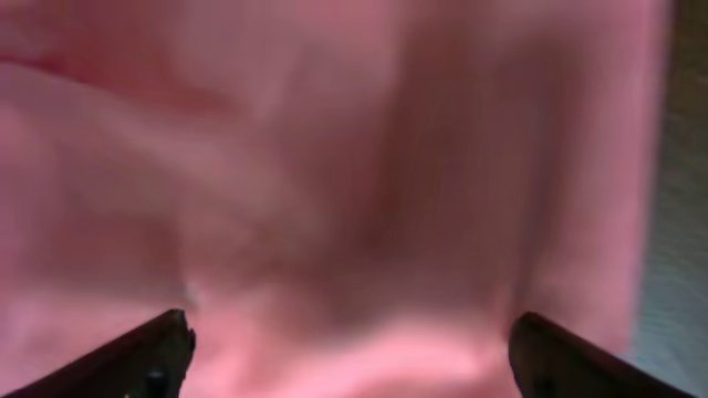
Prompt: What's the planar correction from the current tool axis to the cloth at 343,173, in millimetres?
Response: Move 2 mm to the left and 37 mm up.

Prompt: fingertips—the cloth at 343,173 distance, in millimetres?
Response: I'd put it at 41 mm.

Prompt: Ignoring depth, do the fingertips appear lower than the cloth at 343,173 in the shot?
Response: Yes.

